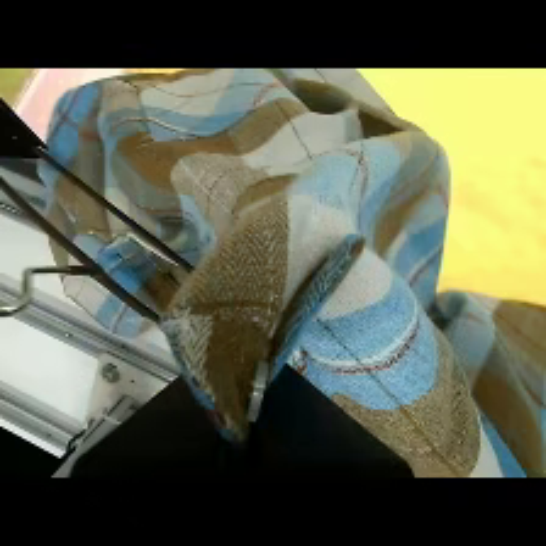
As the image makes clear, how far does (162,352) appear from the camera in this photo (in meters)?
0.561

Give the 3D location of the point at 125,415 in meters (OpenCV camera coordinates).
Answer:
(-0.111, 0.113, 0.556)

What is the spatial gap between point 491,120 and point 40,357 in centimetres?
48.7

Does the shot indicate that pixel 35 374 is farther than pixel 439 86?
Yes

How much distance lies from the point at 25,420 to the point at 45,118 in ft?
1.116

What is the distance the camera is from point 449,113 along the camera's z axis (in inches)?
16.32

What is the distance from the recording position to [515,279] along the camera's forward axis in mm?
437

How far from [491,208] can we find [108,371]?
39.3 cm

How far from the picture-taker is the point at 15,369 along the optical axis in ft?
2.055

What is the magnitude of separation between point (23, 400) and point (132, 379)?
154mm

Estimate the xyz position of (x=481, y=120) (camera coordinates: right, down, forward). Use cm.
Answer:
(17.9, -13.3, 41.1)

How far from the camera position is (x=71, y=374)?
606 mm

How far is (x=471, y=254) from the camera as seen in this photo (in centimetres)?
44.1

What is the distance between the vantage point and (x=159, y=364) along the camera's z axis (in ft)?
1.859

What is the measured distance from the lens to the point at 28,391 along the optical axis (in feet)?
2.076

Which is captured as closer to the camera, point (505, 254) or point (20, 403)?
point (505, 254)

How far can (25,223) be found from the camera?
0.560m

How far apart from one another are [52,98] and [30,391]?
318 millimetres

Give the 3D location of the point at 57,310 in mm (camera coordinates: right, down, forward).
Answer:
(-186, 9, 581)

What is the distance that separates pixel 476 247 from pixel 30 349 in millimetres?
457

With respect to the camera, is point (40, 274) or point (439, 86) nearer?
point (439, 86)
